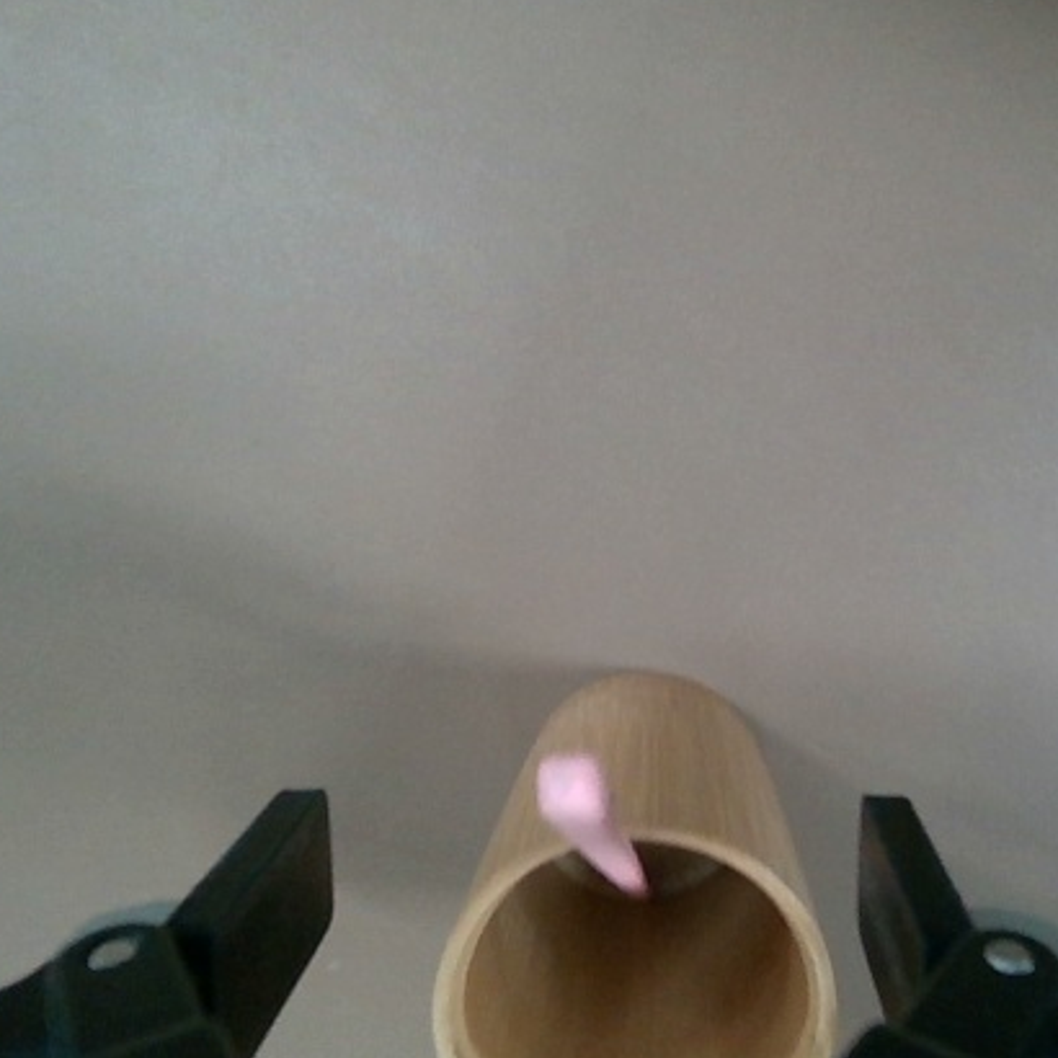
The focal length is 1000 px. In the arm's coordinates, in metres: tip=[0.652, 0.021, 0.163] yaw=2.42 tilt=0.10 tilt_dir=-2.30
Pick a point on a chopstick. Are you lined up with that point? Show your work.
Chopstick: at (589, 821)
Going straight down, the gripper lands at: (632, 639)
Offset right in the picture ~ -0.006 m
Offset up in the picture ~ -0.016 m
Picture right, in the arm's axes = (cos(yaw), sin(yaw)) = (cos(2.42), sin(2.42)) = (-0.751, 0.661)
Picture up, in the arm's axes = (-sin(yaw), cos(yaw)) = (-0.661, -0.751)
Move = offset right * picture right + offset up * picture up = -0.006 * (-0.751, 0.661) + (-0.016) * (-0.661, -0.751) = (0.015, 0.008) m
New position = tip + move = (0.652, 0.021) + (0.015, 0.008) = (0.667, 0.029) m
Length of the move = sqrt(0.015**2 + 0.008**2) = 0.017 m
Lined up (within 0.02 m)? 0.017 < 0.02, so yes
